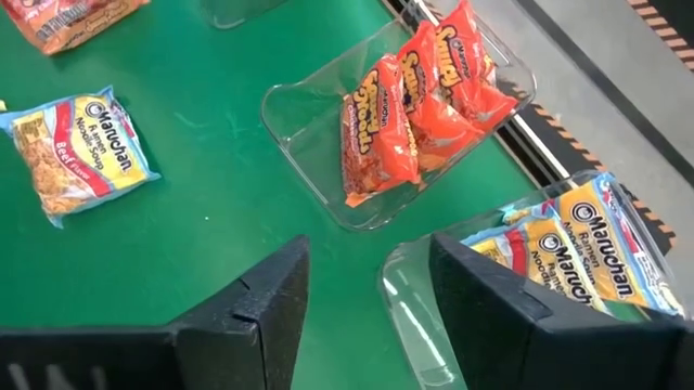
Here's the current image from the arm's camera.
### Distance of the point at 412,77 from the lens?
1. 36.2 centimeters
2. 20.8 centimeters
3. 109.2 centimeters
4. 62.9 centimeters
1. 36.2 centimeters

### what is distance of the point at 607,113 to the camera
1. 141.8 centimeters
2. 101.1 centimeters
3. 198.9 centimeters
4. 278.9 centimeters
1. 141.8 centimeters

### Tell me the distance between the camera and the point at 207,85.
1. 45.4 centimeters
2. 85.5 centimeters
1. 45.4 centimeters

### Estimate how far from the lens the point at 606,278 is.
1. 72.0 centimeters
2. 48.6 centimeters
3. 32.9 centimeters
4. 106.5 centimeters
3. 32.9 centimeters

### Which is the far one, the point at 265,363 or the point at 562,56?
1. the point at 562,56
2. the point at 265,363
1. the point at 562,56

